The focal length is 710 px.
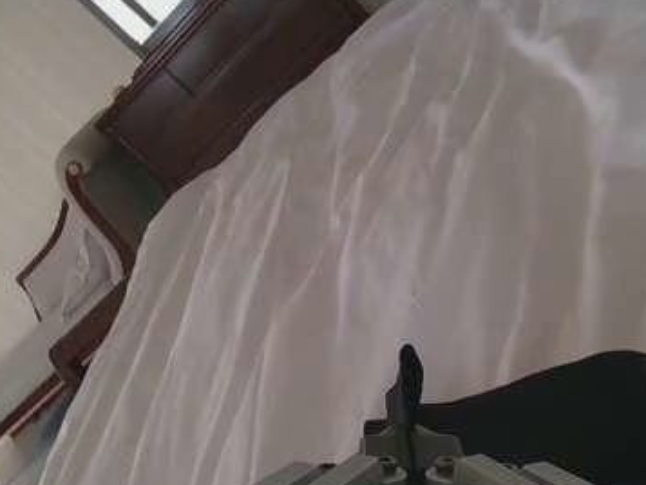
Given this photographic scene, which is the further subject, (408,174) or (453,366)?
(408,174)

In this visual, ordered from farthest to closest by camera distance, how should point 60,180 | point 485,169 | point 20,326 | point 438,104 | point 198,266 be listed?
1. point 20,326
2. point 60,180
3. point 198,266
4. point 438,104
5. point 485,169

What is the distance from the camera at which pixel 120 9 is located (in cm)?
328.6

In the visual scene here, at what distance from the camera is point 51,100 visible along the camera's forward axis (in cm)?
349.2

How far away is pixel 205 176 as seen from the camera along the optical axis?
1.642 metres

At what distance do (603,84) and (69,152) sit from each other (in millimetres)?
2661

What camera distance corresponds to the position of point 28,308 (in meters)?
3.967

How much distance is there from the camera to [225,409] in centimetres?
65.8

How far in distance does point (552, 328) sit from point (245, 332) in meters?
0.398

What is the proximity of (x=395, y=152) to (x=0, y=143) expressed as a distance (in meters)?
3.255

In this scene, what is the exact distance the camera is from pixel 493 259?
0.500 meters

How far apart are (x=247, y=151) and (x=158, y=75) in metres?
1.711

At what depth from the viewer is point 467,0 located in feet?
3.492

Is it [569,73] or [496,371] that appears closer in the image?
[496,371]

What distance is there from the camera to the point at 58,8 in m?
3.316

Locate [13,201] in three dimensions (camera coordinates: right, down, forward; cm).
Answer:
(-156.1, -20.0, 370.6)

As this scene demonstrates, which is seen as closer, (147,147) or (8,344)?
(147,147)

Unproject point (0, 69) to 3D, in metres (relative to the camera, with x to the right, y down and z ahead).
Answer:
(-1.489, -0.798, 3.430)

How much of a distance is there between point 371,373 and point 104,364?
675 mm

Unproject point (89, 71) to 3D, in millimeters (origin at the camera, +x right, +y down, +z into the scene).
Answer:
(-1085, -795, 3434)

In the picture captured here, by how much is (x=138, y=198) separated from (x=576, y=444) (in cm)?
310.3

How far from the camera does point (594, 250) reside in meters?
0.432

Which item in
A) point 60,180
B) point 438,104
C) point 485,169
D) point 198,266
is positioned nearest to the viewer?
point 485,169
